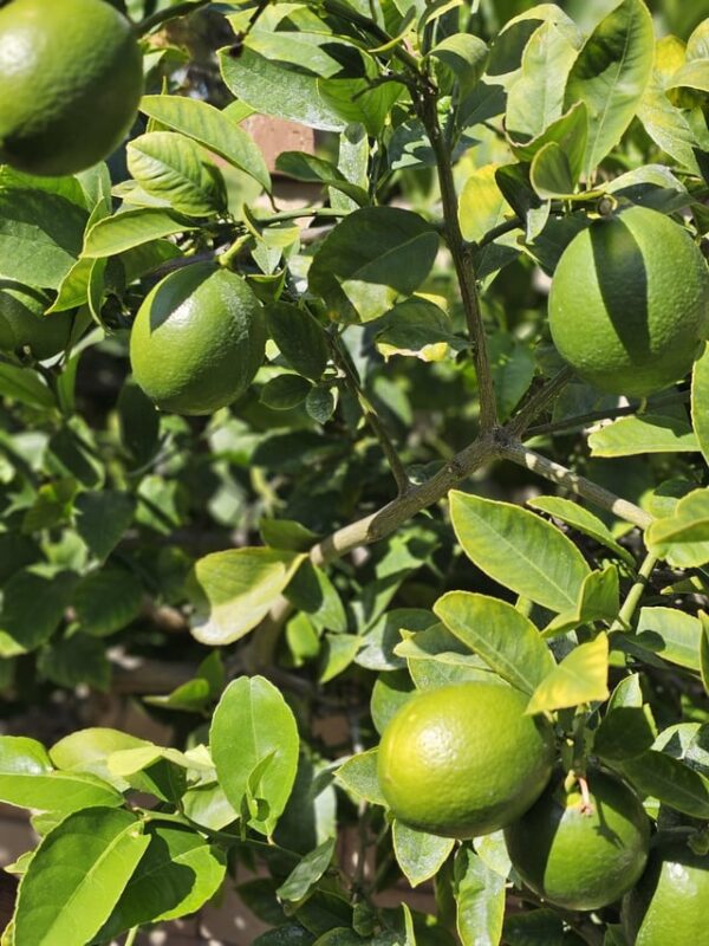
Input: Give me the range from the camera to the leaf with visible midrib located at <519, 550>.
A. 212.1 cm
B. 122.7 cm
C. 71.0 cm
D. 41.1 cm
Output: C
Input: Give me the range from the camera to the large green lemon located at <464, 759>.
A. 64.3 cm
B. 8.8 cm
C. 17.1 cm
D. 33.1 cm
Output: A
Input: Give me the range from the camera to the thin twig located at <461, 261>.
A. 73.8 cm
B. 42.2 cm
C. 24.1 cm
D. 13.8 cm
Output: A
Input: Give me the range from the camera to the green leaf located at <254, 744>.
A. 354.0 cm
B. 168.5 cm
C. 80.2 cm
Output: C
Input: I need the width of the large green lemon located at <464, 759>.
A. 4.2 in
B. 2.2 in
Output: B
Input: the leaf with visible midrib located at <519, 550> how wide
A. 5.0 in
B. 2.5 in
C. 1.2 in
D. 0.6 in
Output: C
